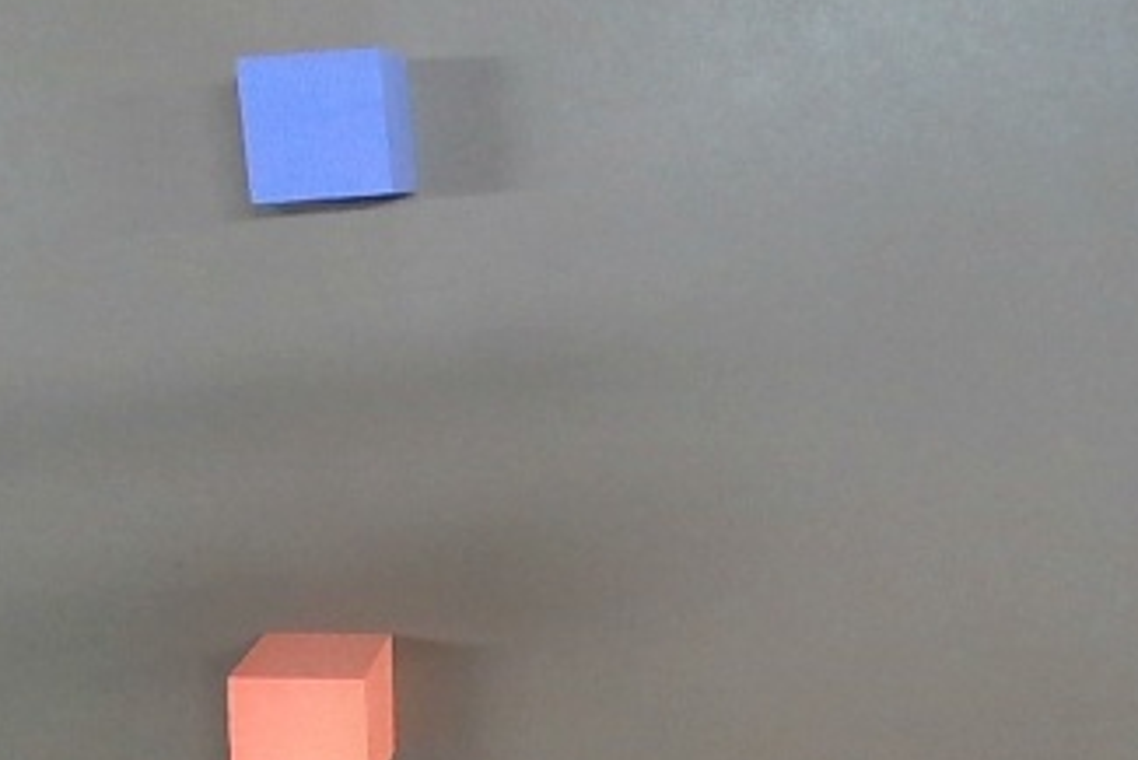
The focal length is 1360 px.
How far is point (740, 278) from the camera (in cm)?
61.7
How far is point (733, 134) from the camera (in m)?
0.61
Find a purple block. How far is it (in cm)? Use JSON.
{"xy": [327, 131], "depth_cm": 55.2}
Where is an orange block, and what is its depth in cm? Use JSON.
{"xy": [313, 719], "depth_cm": 59.5}
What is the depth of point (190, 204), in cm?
62.2
